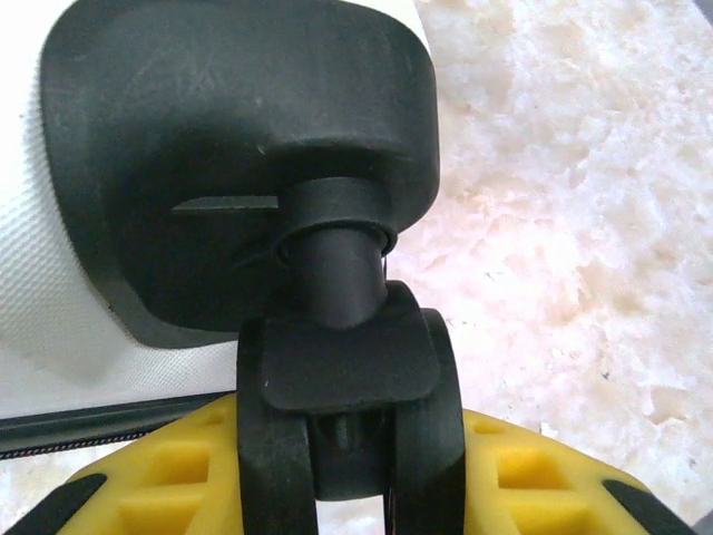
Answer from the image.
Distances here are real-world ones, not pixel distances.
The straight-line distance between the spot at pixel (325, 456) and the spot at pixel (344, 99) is 6 cm.
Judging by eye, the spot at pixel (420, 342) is 7 cm from the camera.
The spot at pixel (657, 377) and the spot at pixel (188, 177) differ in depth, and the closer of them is the spot at pixel (188, 177).
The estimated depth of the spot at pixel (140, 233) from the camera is 8 cm.
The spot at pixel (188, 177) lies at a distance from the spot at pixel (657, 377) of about 39 cm.
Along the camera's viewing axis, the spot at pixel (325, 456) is 7 cm out.
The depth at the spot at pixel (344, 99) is 7 cm.
